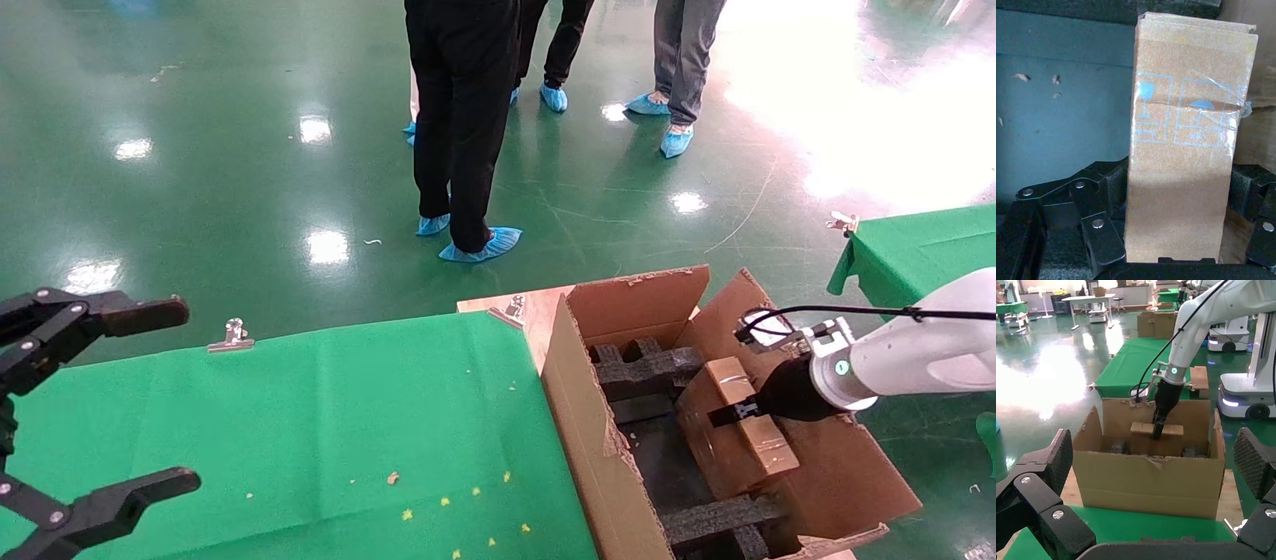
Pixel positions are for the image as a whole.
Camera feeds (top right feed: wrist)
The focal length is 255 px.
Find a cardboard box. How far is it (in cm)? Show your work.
Position in the image: (1184, 168)
Edges: (1131, 137), (1235, 142)
Apparent span = √((1235 - 1131)² + (142 - 137)²) = 104 px
Physical span ≈ 5.1 cm
Depth = focal length · physical span / apparent span = 255 · 5.1 / 104 = 12.5 cm
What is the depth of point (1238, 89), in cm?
11.9
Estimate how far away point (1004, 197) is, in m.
0.31
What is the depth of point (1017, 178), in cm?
30.4
